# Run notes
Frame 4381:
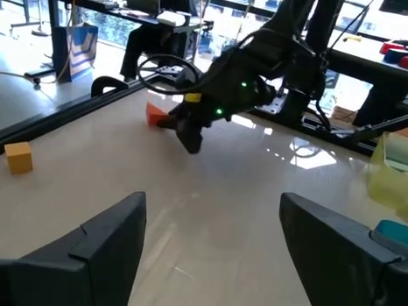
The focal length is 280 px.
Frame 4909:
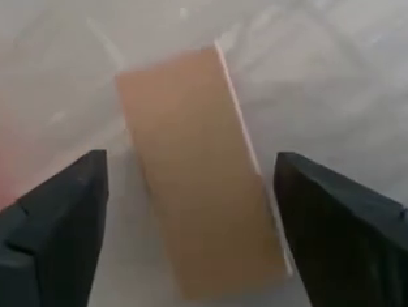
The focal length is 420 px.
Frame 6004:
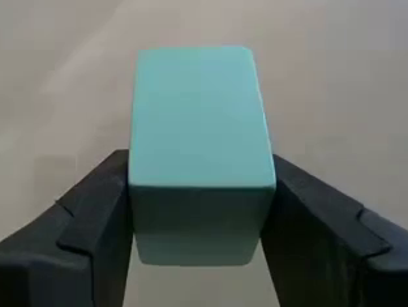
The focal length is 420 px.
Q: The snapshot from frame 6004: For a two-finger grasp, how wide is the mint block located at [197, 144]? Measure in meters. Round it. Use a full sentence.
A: For the mint block located at [197, 144], the width is 0.03 m.
